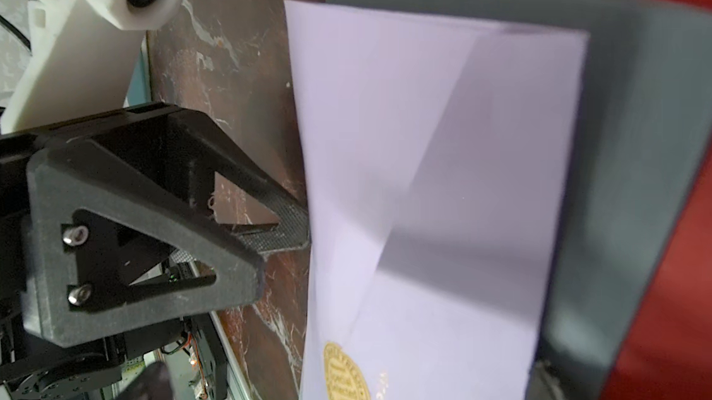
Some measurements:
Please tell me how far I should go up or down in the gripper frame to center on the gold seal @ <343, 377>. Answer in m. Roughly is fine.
Down by 0.06 m.
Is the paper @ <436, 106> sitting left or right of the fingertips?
Right.
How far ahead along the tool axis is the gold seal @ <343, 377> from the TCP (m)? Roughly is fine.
Around 0.05 m.
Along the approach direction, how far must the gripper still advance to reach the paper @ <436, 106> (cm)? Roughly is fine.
Around 3 cm.
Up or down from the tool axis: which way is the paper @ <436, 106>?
Up.
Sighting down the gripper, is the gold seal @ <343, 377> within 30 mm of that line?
No.
